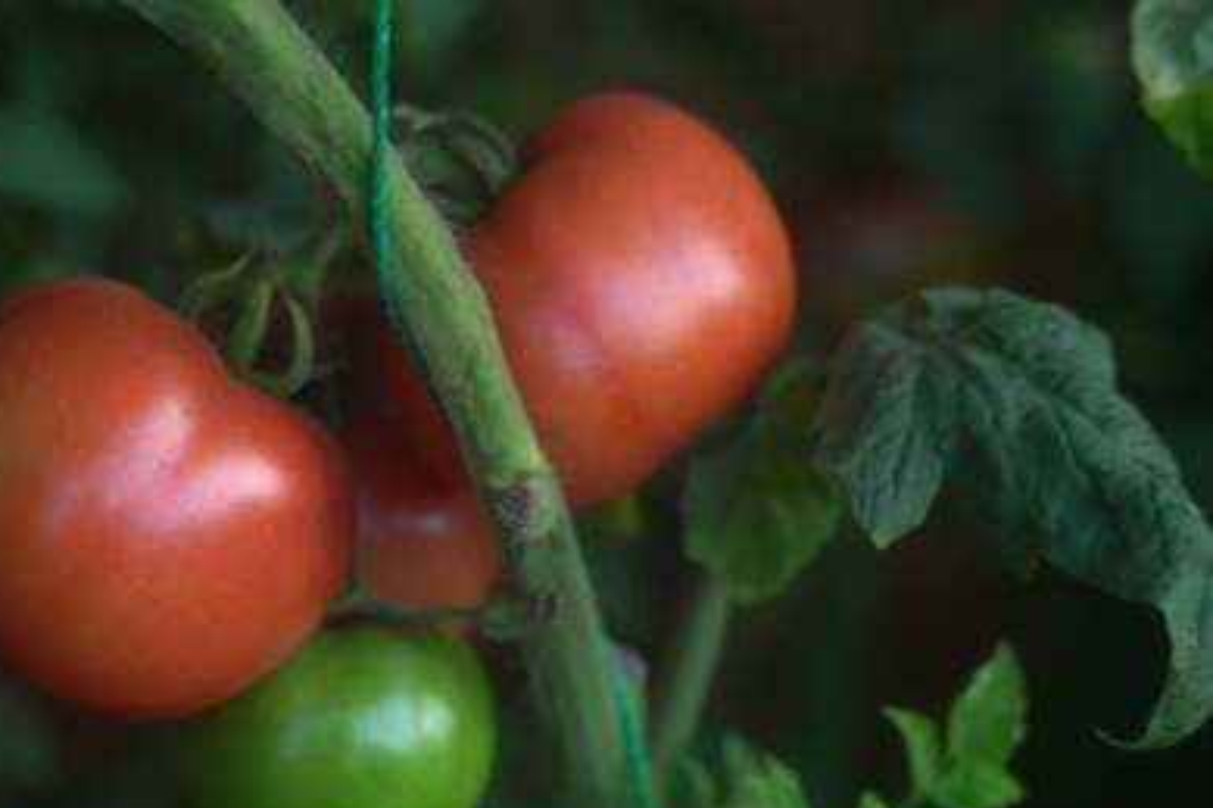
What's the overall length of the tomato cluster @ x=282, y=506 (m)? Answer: 0.140 m
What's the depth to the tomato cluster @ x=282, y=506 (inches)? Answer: 22.8 in
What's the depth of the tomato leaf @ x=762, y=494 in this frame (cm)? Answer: 64.1 cm
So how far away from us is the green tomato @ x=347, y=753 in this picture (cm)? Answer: 61.9 cm
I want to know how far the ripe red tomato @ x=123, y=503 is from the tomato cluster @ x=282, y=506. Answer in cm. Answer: 2.7 cm
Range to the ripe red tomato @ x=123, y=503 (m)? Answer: 0.567 m
